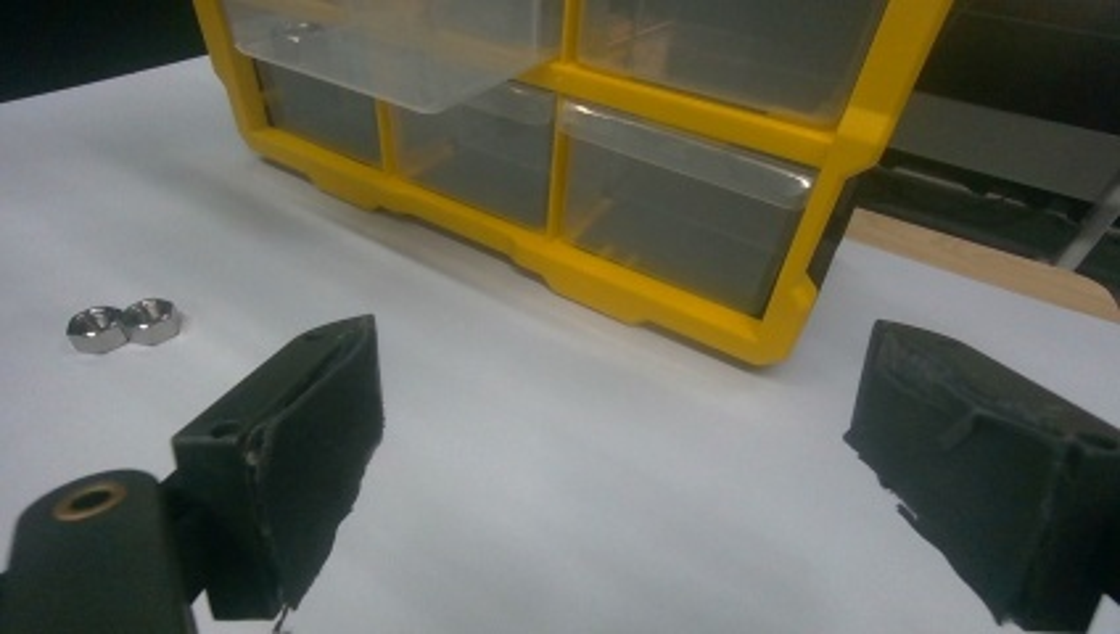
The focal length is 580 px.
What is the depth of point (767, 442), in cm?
25.4
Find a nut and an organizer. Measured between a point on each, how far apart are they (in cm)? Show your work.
Nut: pixel (96, 331), depth ≈ 26.3 cm
Organizer: pixel (635, 138), depth ≈ 25.2 cm
Offset in the image plane ≈ 26.1 cm
Depth offset = 26.3 − 25.2 = 1.1 cm
Distance = √(offset in the image plane² + depth offset²) = √(26.1² + 1.1²) = 26.1 cm
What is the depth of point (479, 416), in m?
0.255
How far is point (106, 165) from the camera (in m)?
0.399
